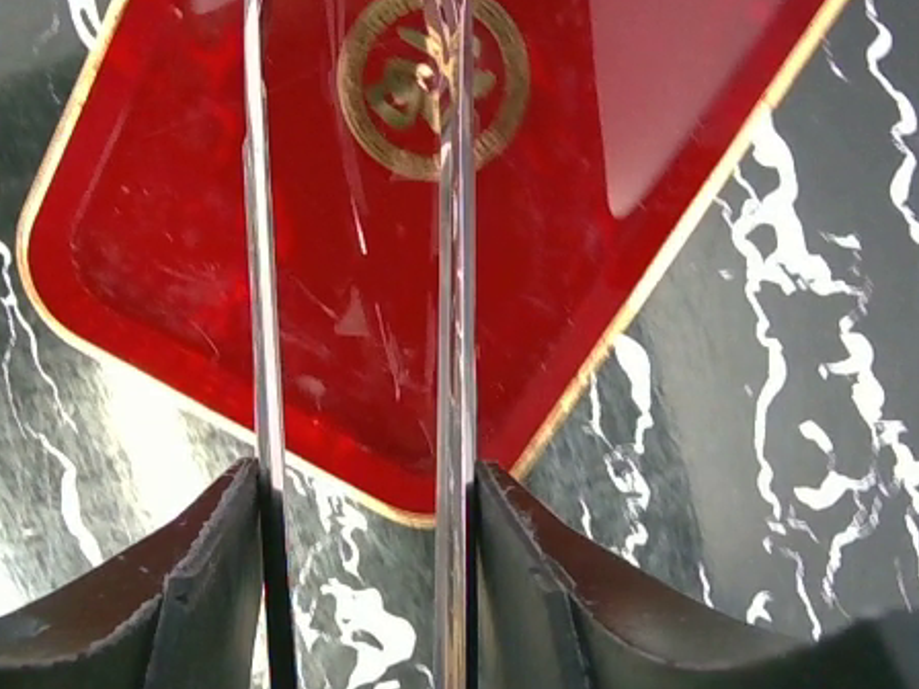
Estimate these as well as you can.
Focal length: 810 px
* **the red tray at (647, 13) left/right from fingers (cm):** 8 right
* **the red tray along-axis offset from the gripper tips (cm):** 14
